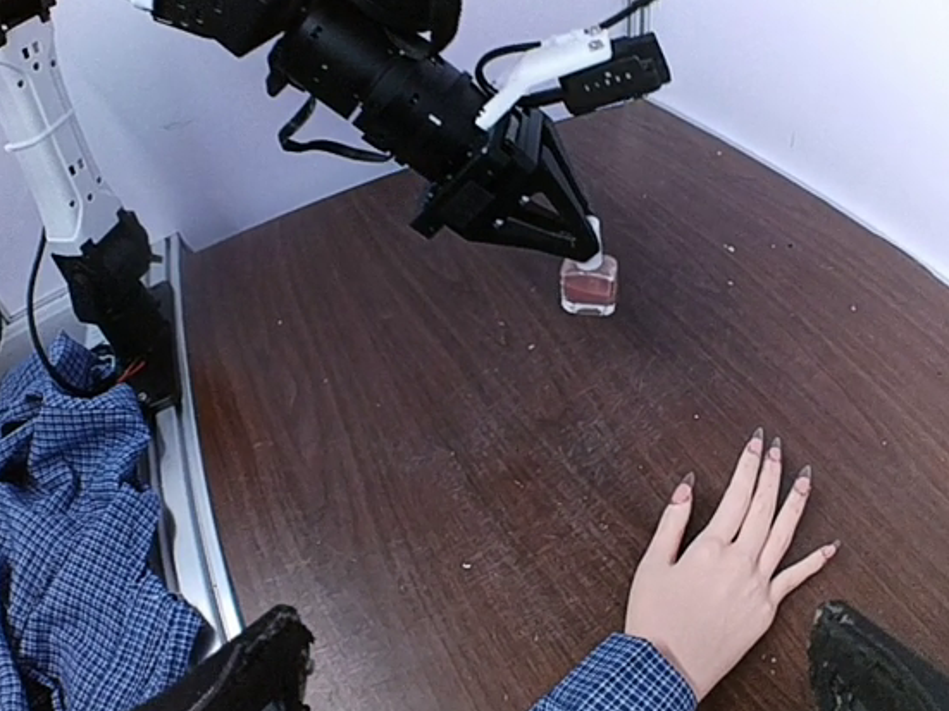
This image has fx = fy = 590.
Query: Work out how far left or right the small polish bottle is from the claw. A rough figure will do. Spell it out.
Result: Right by two centimetres.
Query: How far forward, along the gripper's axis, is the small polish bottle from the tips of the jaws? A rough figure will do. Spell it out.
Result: Twenty-eight centimetres.
